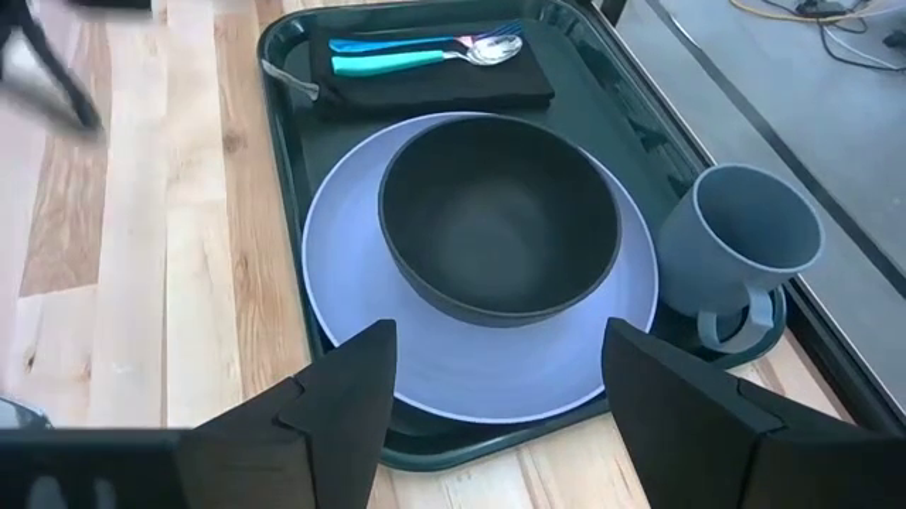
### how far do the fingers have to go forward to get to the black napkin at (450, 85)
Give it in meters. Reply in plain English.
The fingertips would come level with the black napkin at (450, 85) after a forward move of 0.39 m.

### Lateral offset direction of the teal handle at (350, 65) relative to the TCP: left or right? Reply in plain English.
With the gripper as reference, the teal handle at (350, 65) sits to the left.

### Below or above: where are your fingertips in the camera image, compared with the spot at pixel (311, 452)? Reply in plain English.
In the camera image, the fingertips are above the spot at pixel (311, 452).

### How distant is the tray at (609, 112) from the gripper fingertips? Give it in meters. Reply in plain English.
Right now, the tray at (609, 112) is 0.42 m from the gripper tips.

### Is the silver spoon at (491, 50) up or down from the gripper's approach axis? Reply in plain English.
To aim directly at the silver spoon at (491, 50), the end effector must shift, in its own frame, up.

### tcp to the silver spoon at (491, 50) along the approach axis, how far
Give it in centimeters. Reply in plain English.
In the gripper's forward direction, the gap from the tips to the silver spoon at (491, 50) measures 43 cm.

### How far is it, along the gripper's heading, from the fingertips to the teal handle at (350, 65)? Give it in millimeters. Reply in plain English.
Measured along the approach axis, the fingertips are short of the teal handle at (350, 65) by 378 mm.

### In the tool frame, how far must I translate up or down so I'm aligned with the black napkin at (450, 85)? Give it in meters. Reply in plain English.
For the arm to point straight at the black napkin at (450, 85), its up/down shift in the gripper's frame is 0.06 m up.

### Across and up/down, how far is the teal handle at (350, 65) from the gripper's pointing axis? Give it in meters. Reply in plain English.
The in-plane displacement from the gripper axis to the teal handle at (350, 65) amounts to 0.11 m left and 0.07 m up.

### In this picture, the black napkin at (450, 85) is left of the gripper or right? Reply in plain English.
In the photo, the black napkin at (450, 85) is found to the left of the gripper.

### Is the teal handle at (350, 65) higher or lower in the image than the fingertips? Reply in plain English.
The teal handle at (350, 65) is higher in the image.

